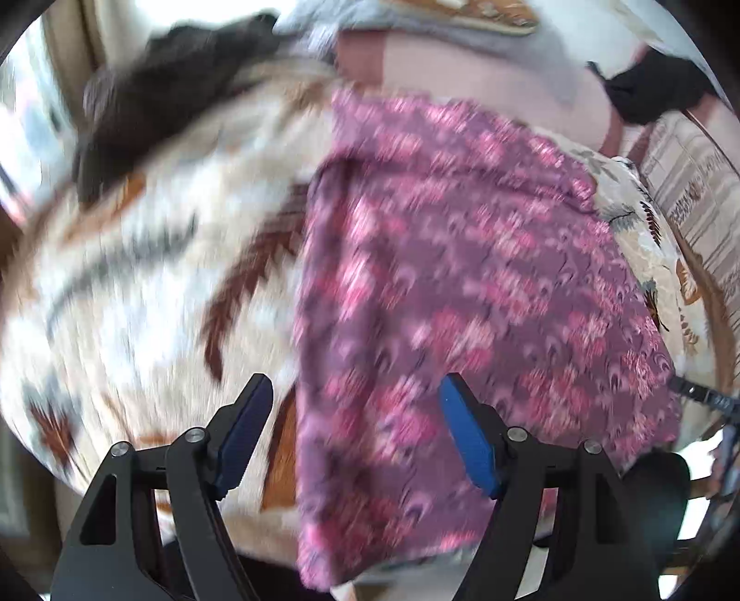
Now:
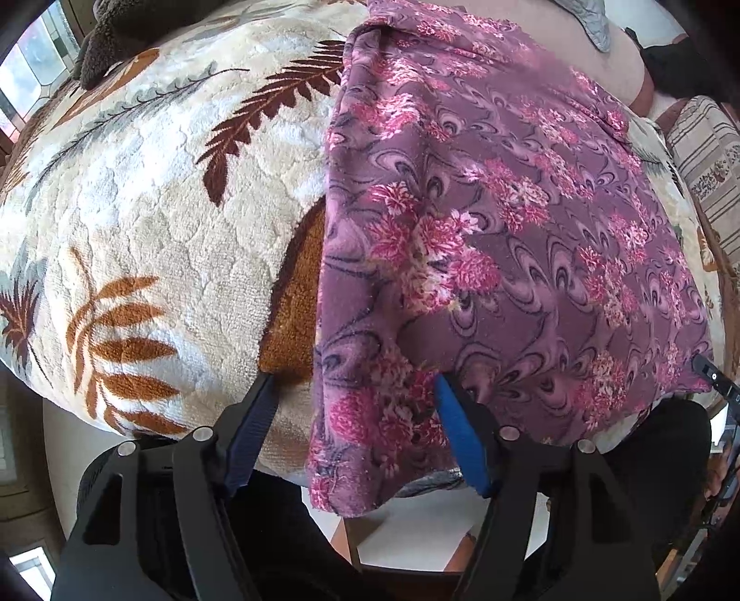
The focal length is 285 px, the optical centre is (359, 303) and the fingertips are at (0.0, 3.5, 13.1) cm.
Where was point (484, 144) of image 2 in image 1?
[433, 296]
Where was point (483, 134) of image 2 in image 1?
[434, 282]
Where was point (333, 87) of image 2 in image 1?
[298, 254]
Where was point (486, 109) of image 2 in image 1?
[441, 244]
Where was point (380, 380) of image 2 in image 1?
[343, 510]
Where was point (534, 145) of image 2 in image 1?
[487, 273]
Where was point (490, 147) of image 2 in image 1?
[441, 295]
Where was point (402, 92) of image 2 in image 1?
[359, 253]
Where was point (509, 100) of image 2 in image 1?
[466, 220]
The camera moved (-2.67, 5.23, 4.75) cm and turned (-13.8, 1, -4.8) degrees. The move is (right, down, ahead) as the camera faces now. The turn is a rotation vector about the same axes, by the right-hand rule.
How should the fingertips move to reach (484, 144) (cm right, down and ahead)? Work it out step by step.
In image 1: (433, 296)
Lens distortion: too large to triangulate
Depth by eye ≈ 14.9 cm
Right of the camera ≈ 8.0 cm
Down from the camera ≈ -10.2 cm
Offset = (right, down, depth) − fingertips = (8.0, -10.2, 14.9) − (0.0, 3.5, 13.1) = (8.0, -13.7, 1.8) cm
Would closing now pinch that exact spot? no
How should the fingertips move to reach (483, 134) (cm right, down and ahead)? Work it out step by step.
In image 1: (434, 282)
Lens distortion: too large to triangulate
Depth by eye ≈ 15.2 cm
Right of the camera ≈ 8.2 cm
Down from the camera ≈ -11.3 cm
Offset = (right, down, depth) − fingertips = (8.2, -11.3, 15.2) − (0.0, 3.5, 13.1) = (8.2, -14.8, 2.1) cm
Would closing now pinch that exact spot? no
